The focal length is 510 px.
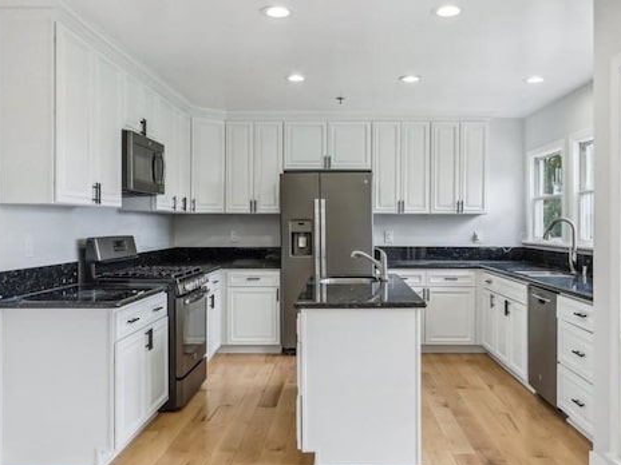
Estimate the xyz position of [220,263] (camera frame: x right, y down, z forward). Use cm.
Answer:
(-91, 32, 533)

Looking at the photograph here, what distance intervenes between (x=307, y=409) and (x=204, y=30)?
7.36ft

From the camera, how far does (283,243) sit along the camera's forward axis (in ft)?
16.2

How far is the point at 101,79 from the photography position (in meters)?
3.25

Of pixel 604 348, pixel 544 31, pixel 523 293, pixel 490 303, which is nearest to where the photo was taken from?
pixel 604 348

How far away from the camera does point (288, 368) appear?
454 cm

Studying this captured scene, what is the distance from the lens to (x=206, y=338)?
4353 mm

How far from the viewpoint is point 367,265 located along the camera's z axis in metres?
4.91

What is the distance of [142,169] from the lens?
376cm

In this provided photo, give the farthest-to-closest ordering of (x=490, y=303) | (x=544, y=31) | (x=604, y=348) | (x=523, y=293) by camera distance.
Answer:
1. (x=490, y=303)
2. (x=523, y=293)
3. (x=544, y=31)
4. (x=604, y=348)

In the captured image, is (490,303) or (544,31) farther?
(490,303)

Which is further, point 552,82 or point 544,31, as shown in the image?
point 552,82

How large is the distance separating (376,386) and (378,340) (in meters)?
0.24

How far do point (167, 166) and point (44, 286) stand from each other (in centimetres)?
179

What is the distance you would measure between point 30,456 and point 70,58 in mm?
2099

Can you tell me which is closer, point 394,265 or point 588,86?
point 588,86

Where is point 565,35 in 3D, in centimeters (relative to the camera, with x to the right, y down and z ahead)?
(155, -120, 300)

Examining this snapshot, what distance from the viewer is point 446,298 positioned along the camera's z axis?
4.90 metres

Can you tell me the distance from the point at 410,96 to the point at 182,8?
2346mm

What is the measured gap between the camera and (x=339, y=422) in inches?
103

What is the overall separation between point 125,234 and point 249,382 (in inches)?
62.5

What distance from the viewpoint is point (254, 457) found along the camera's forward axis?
2.79m

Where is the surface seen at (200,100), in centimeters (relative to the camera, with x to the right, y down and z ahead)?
(-103, -125, 494)
